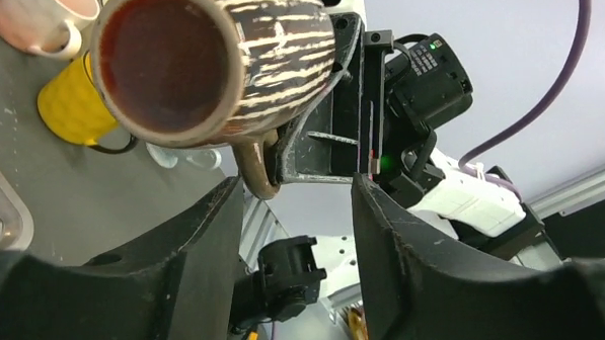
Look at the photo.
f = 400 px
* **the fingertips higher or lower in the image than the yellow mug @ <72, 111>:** lower
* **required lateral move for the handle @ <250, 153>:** left
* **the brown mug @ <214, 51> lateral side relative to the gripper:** left
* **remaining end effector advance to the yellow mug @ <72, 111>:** 8 inches
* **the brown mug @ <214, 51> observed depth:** 4 inches
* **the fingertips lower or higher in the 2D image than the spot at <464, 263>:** higher
